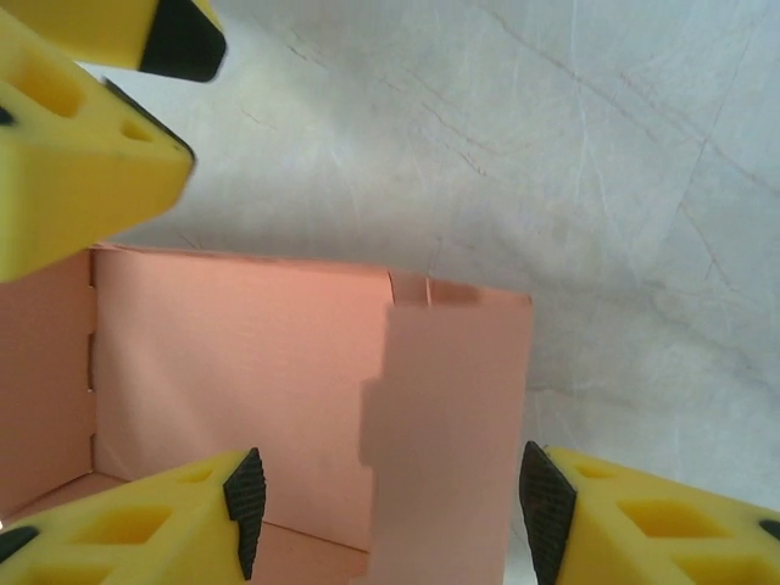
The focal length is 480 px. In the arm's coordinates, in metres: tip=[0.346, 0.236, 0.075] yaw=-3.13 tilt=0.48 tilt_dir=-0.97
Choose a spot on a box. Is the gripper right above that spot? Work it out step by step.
Box: at (310, 341)
Going straight down, the gripper lands at: (447, 389)
Offset right in the picture ≈ -0.044 m
Offset up in the picture ≈ 0.016 m
Picture right, in the arm's axes = (cos(yaw), sin(yaw)) = (cos(-3.13), sin(-3.13)) = (-1.000, -0.012)
Picture up, in the arm's axes = (-sin(yaw), cos(yaw)) = (0.012, -1.000)
Move = offset right × picture right + offset up × picture up = -0.044 × (-1.000, -0.012) + 0.016 × (0.012, -1.000) = (0.044, -0.015) m
Target = tip + move = (0.346, 0.236) + (0.044, -0.015) = (0.390, 0.221) m
Distance to move = √(0.044² + (-0.015)²) = 0.046 m
Lined up (within 0.02 m)? 0.046 ≥ 0.02, so no
